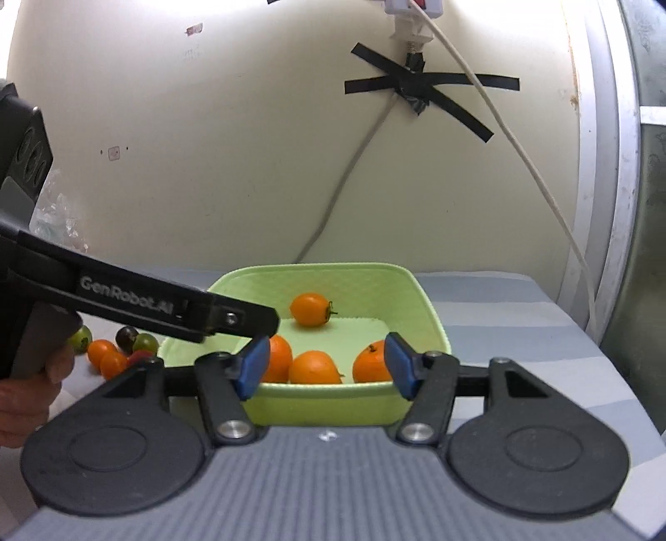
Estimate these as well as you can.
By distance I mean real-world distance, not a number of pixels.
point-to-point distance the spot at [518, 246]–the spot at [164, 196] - 56.0 centimeters
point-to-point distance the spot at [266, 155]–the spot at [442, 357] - 38.3 centimeters
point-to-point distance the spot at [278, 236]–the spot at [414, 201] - 20.0 centimeters
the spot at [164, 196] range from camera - 45.7 centimeters
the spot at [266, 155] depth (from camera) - 40.7 centimeters
